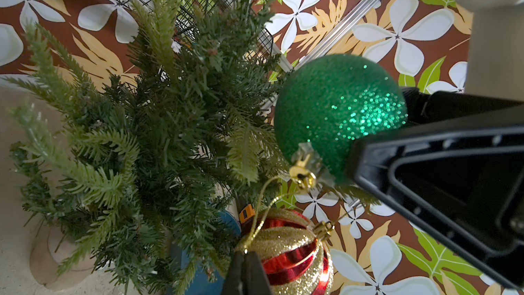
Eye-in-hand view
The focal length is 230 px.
Q: How far does the tree sit to either side of the jaws?
A: 5.4 cm to the left
Q: Please estimate how far the green bauble lies ahead of the gripper tips along its pointing axis.
A: 2.2 cm
Q: how far is the green bauble off the gripper centerline, left or right?
A: 3.7 cm to the right
